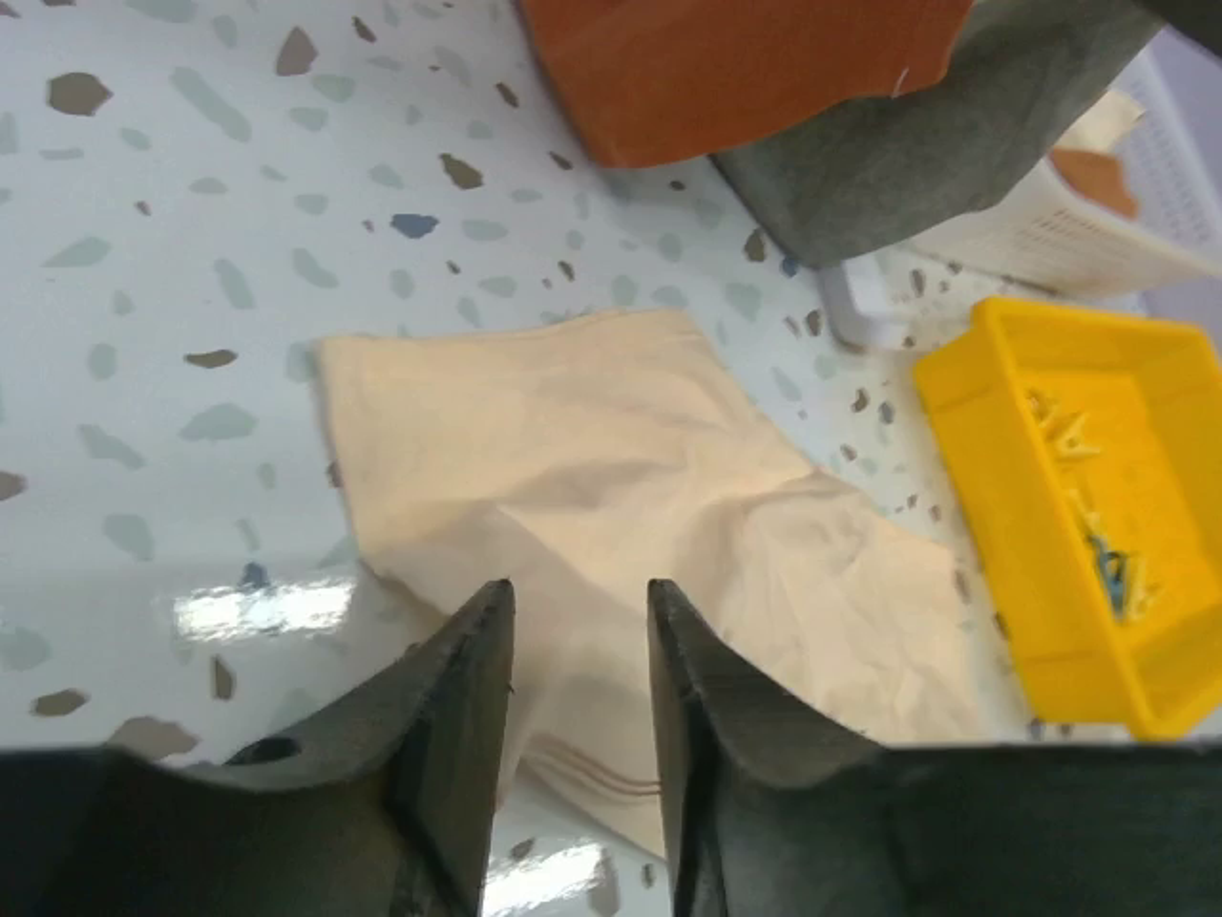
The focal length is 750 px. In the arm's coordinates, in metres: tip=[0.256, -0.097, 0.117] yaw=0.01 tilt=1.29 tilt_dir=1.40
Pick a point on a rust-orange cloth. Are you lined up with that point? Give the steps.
Rust-orange cloth: at (663, 81)
Where the gripper would land if it went straight down: (411, 658)
Error right in the image ≈ 0.055 m
Error up in the image ≈ 0.217 m
Image right, in the arm's axes = (cos(yaw), sin(yaw)) = (cos(0.01), sin(0.01)) = (1.000, 0.010)
Image up, in the arm's axes = (-sin(yaw), cos(yaw)) = (-0.010, 1.000)
Move = error right × image right + error up × image up = 0.055 × (1.000, 0.010) + 0.217 × (-0.010, 1.000) = (0.053, 0.218) m
New position = tip + move = (0.256, -0.097) + (0.053, 0.218) = (0.309, 0.121) m
Length of the move = √(0.053² + 0.218²) = 0.224 m
Lined up (within 0.02 m)? 0.224 ≥ 0.02, so no
